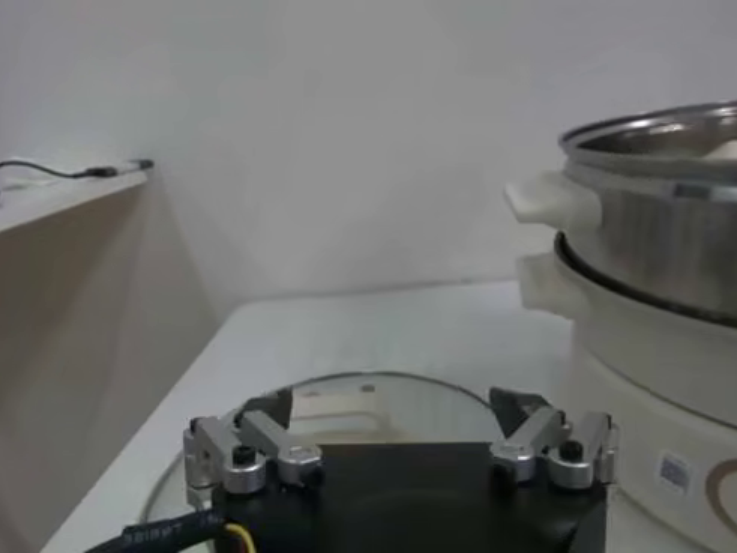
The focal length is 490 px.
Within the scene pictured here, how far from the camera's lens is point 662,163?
0.223 m

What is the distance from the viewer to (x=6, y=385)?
2.659 ft

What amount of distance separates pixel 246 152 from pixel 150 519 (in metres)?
0.458

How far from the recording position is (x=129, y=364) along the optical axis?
77.7 centimetres

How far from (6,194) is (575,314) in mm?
602

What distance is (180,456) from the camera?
0.412m

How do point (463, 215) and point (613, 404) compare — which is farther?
point (463, 215)

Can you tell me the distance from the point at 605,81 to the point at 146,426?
2.072 feet

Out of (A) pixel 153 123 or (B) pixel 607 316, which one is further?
(A) pixel 153 123

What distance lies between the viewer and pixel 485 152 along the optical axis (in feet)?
2.063

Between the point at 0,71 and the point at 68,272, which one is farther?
the point at 68,272

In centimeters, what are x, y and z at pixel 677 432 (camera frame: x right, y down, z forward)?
(16.3, 8.2, 25.8)

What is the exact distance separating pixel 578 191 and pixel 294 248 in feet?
1.550

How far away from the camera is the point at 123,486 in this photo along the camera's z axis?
1.270ft

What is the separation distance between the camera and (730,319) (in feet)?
0.714

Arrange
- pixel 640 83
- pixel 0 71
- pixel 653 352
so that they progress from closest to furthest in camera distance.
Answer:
1. pixel 653 352
2. pixel 640 83
3. pixel 0 71

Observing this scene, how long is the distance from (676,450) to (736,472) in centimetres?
2.7

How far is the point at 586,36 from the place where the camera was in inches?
22.55

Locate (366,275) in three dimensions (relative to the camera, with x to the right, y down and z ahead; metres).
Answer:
(-0.002, -0.001, 0.698)

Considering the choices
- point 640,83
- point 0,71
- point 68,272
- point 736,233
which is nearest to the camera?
point 736,233

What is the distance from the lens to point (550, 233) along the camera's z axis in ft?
2.149

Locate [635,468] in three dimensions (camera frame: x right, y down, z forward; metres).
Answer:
(0.158, 0.113, 0.288)

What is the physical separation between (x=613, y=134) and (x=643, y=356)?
195 mm
